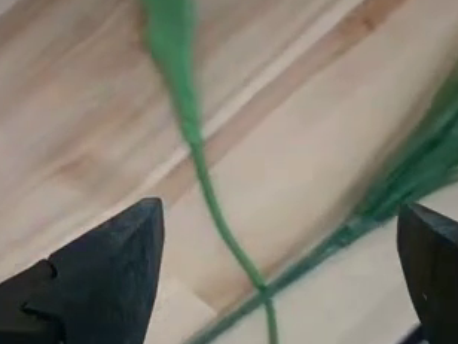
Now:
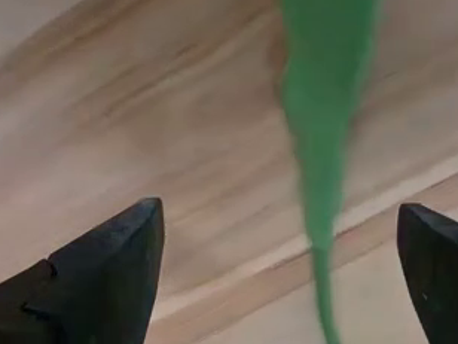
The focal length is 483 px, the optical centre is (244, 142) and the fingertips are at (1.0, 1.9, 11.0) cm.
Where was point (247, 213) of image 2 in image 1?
[144, 132]
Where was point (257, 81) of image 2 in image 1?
[132, 38]
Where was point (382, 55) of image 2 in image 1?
[202, 14]
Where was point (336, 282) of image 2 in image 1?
[214, 178]
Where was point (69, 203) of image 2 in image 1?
[23, 145]
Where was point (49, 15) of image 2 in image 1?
out of view
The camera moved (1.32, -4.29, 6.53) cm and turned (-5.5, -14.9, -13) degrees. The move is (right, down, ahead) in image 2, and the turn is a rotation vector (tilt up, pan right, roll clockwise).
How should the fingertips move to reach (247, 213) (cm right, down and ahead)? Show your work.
Match in image 1: (144, 132)
Lens distortion: small
Corrected for the turn = (144, 132) rotated by (5.5, 14.9, 13) degrees = (280, 78)
Shift in y = 78 - 213 = -135 px
Pixels from centre = 78 - 142 = -64 px
Depth = (focal length * move down - pixels from centre * move ahead) / shift = (483 * (-4.29) - (-64) * 6.53) / (-135) = (-2072.07 - (-417.92)) / (-135) = -1654.15 / (-135) = 12.3 cm
Right of the camera = (x - centre x) * depth / focal length = (247 - 244) * 12.3 / 483 = 0.1 cm
Down from the camera = (y - centre y) * depth / focal length = (213 - 142) * 12.3 / 483 = 1.8 cm
Offset = (right, down, depth) - fingertips = (0.1, 1.8, 12.3) - (1.0, 1.9, 11.0) = (-0.9, -0.1, 1.3) cm
If I closed now, would that point be between the fingertips? maybe
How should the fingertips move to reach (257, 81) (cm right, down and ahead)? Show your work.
Match in image 1: (132, 38)
Lens distortion: small
Corrected for the turn = (132, 38) rotated by (5.5, 14.9, 13) degrees = (289, -18)
Shift in y = -18 - 81 = -99 px
Pixels from centre = -18 - 142 = -160 px
Depth = (focal length * move down - pixels from centre * move ahead) / shift = (483 * (-4.29) - (-160) * 6.53) / (-99) = (-2072.07 - (-1044.8)) / (-99) = -1027.27 / (-99) = 10.4 cm
Right of the camera = (x - centre x) * depth / focal length = (257 - 244) * 10.4 / 483 = 0.3 cm
Down from the camera = (y - centre y) * depth / focal length = (81 - 142) * 10.4 / 483 = -1.3 cm
Offset = (right, down, depth) - fingertips = (0.3, -1.3, 10.4) - (1.0, 1.9, 11.0) = (-0.7, -3.2, -0.6) cm
If I closed now, would that point be between the fingertips? no
